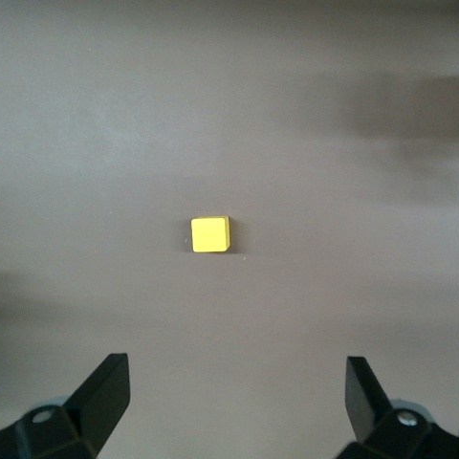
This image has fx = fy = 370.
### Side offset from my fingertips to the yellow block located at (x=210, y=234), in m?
left by 0.066 m

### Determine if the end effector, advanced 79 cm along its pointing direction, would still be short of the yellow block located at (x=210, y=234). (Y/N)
N

